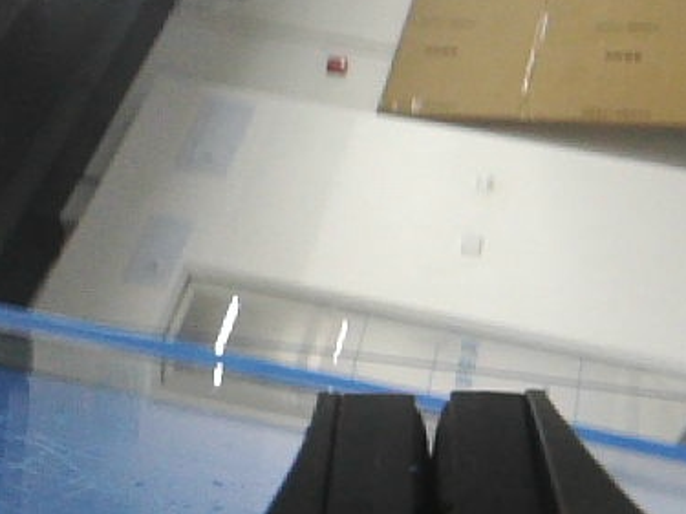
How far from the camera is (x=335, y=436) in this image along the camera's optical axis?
10.7 centimetres

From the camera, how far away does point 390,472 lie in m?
0.100

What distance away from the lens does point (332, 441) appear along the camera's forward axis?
10.6 cm

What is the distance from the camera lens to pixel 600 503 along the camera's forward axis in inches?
3.62

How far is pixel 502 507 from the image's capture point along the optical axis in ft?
0.312

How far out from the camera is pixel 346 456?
103mm

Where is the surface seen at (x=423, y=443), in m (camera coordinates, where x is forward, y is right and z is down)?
(0.104, 0.009, 0.021)

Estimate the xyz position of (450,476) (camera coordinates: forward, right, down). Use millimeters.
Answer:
(100, 12, 24)

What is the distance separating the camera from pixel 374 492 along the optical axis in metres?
0.097

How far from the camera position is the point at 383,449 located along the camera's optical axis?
10.4 centimetres

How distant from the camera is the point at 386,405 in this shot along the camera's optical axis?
0.371 ft
